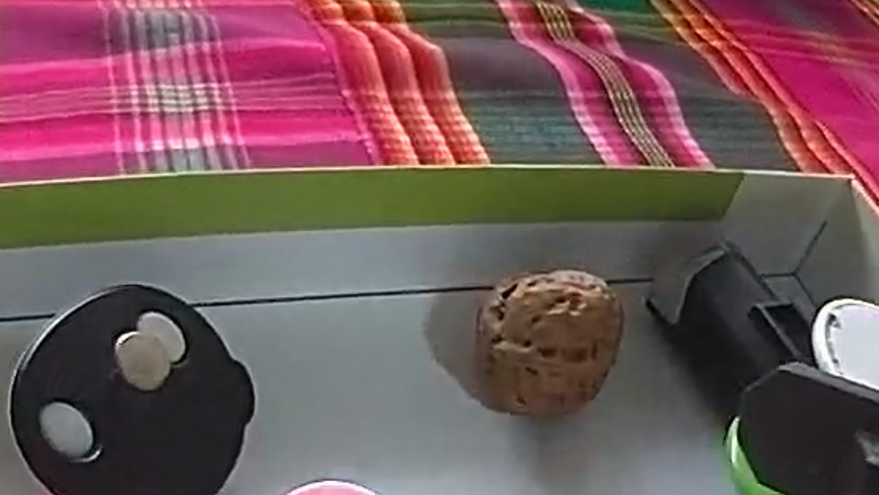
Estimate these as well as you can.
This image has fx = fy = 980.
[request] Which side edge of the image is the black round disc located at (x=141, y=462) close to, left or right? Return JSON.
[reply] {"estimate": "left"}
[request] In a horizontally flipped print of this photo, which half, left or right, should you tell a friend to check for the black round disc? Return JSON.
[reply] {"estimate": "right"}
